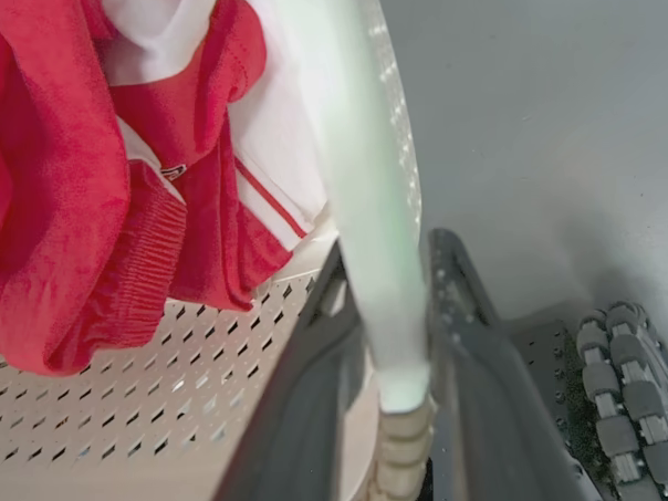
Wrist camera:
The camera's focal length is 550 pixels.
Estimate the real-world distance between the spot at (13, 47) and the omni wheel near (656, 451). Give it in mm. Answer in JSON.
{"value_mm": 346}
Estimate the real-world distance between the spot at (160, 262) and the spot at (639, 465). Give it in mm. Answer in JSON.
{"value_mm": 264}
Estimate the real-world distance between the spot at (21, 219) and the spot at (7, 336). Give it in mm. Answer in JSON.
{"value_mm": 45}
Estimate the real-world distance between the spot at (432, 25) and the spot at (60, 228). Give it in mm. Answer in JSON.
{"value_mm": 275}
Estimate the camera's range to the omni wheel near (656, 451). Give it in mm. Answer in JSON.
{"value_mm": 276}
